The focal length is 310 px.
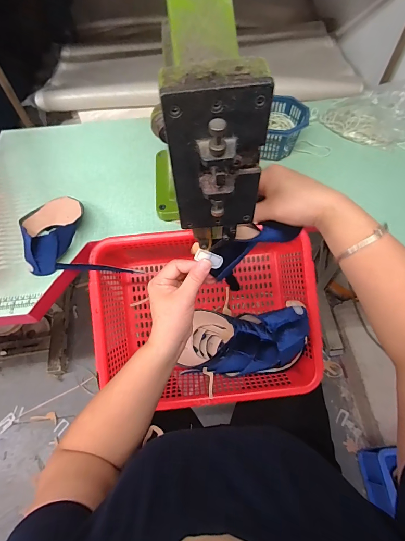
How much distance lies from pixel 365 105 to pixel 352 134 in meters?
0.079

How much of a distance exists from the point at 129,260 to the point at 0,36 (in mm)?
1624

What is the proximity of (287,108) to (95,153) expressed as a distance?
433mm

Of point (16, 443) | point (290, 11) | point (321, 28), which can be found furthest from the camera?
point (290, 11)

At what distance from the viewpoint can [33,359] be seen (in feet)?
3.936

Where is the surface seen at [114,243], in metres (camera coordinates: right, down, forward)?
(-0.167, -0.052, 0.582)

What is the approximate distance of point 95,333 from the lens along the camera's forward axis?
567 mm

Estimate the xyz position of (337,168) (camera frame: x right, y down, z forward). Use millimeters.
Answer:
(287, -218, 652)

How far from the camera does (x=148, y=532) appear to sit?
0.233m

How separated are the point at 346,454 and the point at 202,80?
118.5cm

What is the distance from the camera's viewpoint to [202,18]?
0.268m

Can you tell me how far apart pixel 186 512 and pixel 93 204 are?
1.796 ft

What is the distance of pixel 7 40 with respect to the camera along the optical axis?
153.0 cm

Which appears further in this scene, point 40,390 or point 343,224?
point 40,390

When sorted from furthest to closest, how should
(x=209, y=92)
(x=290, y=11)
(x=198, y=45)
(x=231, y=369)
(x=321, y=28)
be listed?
(x=290, y=11)
(x=321, y=28)
(x=231, y=369)
(x=198, y=45)
(x=209, y=92)

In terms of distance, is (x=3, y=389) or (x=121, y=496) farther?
(x=3, y=389)

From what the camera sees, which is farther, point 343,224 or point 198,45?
point 343,224

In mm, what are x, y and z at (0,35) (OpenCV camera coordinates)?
(-993, -1151, 1500)

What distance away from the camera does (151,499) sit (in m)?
0.261

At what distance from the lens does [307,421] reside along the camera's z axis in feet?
2.030

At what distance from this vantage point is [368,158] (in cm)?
64.7

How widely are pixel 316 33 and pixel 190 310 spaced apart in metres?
1.874

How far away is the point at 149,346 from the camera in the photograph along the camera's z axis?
1.238 ft
